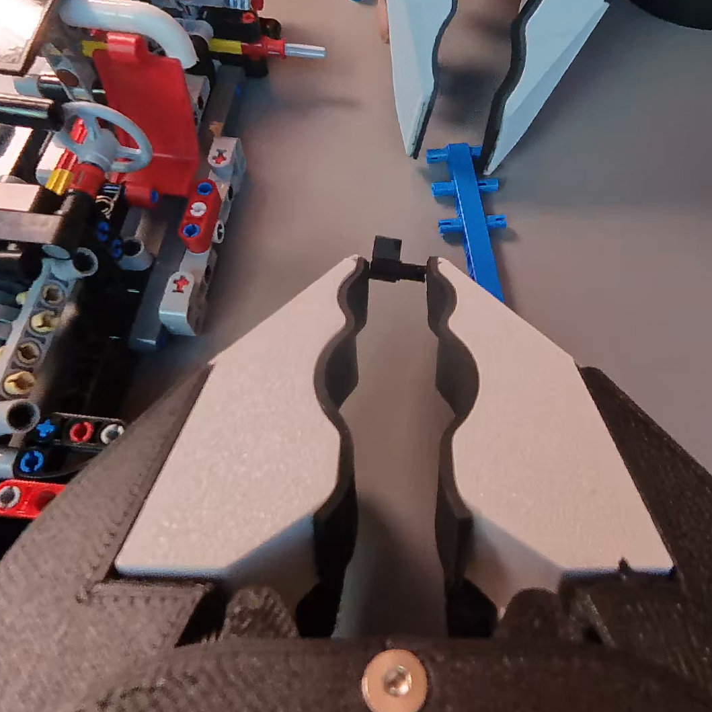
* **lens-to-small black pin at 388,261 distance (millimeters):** 148
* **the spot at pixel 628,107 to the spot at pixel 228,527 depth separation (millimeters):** 136
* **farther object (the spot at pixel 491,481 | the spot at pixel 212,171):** spot at pixel 212,171
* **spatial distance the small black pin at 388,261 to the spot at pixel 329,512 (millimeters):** 89
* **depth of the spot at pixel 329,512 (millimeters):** 73
